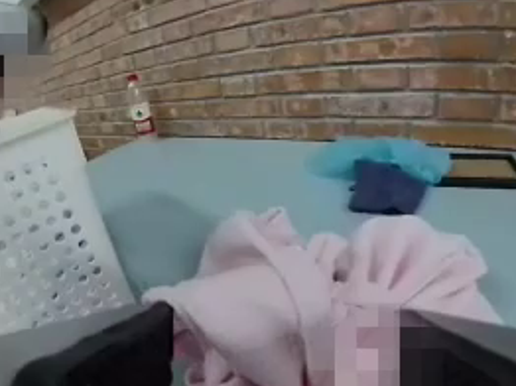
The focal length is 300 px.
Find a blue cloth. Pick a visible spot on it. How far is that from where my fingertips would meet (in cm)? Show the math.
Where the fingertips would meet: pixel (255, 304), depth ≈ 10.7 cm
Blue cloth: pixel (388, 190), depth ≈ 41.1 cm
Forward = object depth - fingertip depth = 41.1 - 10.7 = 30.4 cm
Right of the fingertips ≈ 17.2 cm
Down from the fingertips ≈ -1.6 cm
Distance = √(forward² + right² + down²) = √(30.4² + 17.2² + (-1.6)²) = 35.0 cm
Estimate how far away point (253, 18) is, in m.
0.68
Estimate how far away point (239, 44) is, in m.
0.73
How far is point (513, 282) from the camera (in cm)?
24.8
